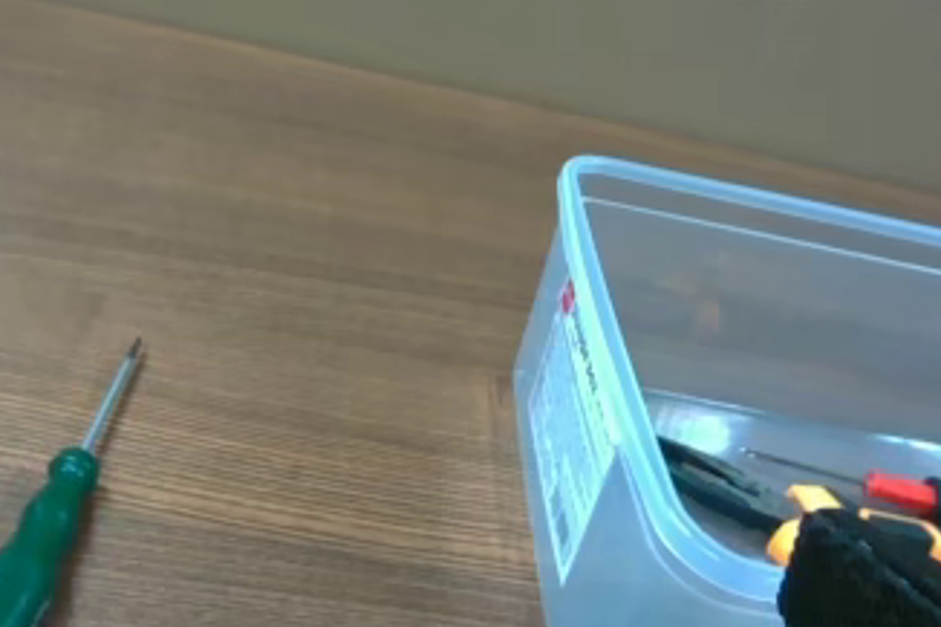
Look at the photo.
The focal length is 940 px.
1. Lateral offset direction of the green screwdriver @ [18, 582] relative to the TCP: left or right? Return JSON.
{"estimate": "left"}
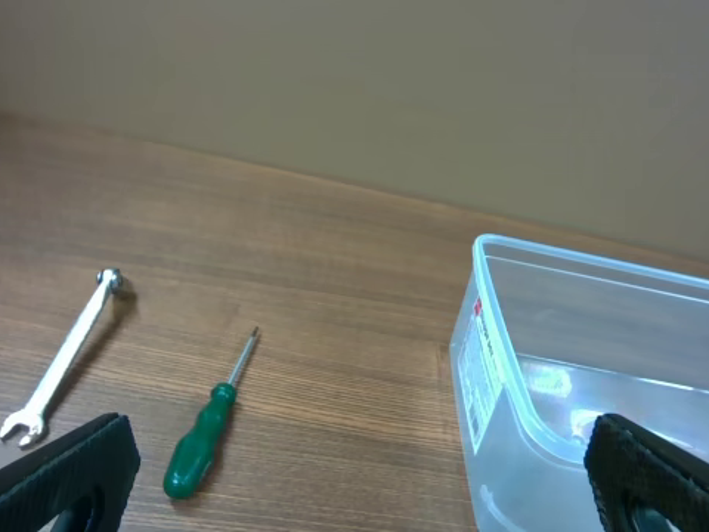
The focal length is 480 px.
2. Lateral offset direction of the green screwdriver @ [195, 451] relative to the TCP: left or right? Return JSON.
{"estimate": "left"}
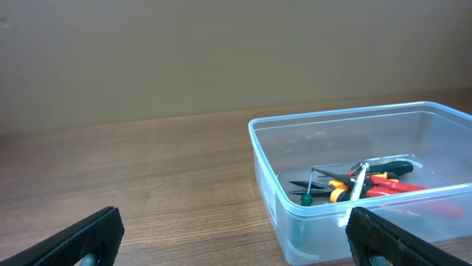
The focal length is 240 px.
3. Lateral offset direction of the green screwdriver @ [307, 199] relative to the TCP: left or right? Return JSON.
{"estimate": "right"}
